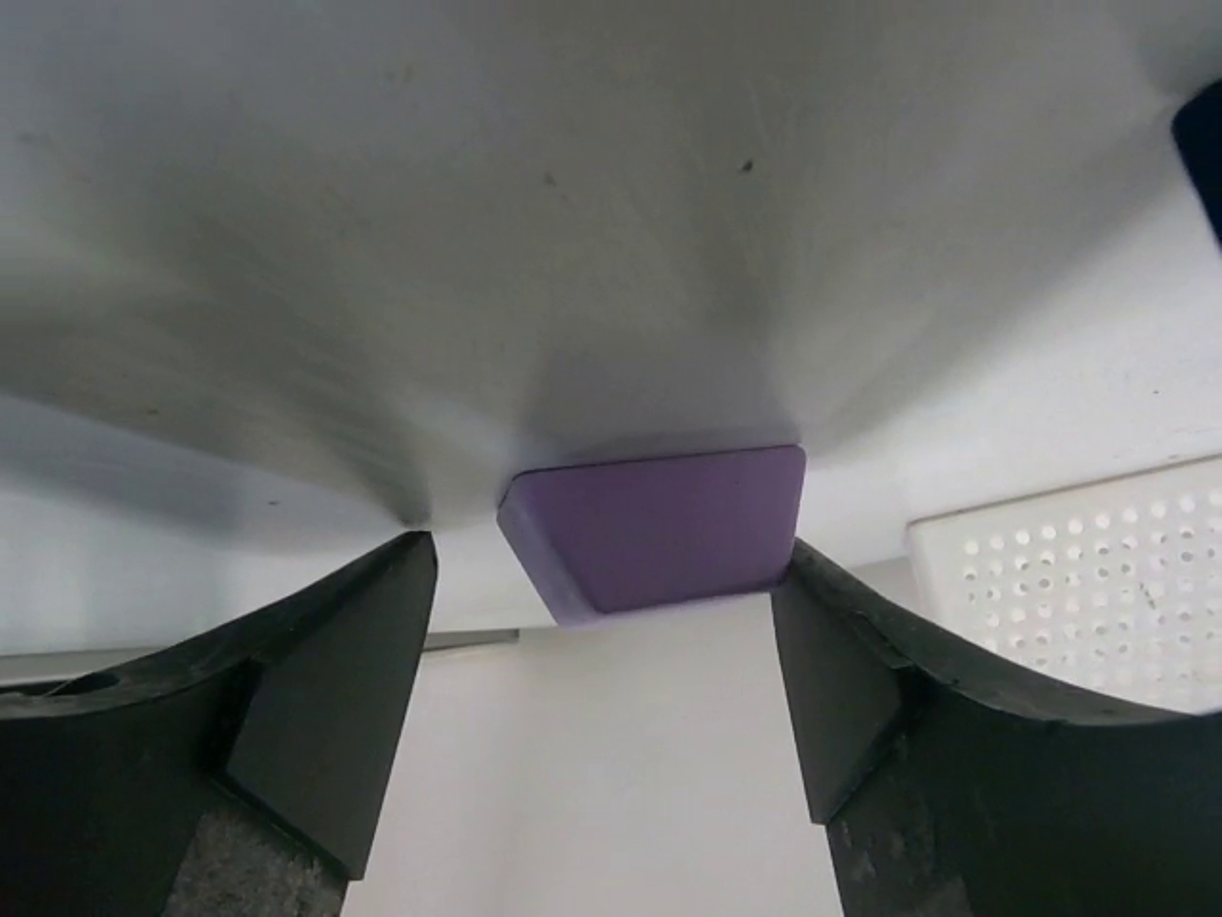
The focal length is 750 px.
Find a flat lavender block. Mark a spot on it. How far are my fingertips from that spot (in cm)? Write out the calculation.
Where the fingertips would meet: pixel (598, 549), depth ≈ 14.9 cm
Flat lavender block: pixel (659, 526), depth ≈ 12.0 cm
Ahead = object depth − fingertip depth = 12.0 − 14.9 = -2.9 cm
Right of the fingertips ≈ 1.1 cm
Down from the fingertips ≈ -0.7 cm
Total distance = √(ahead² + right² + down²) = √((-2.9)² + 1.1² + (-0.7)²) = 3.2 cm
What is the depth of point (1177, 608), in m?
0.26
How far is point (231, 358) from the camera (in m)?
0.06
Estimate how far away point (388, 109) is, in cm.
4.0
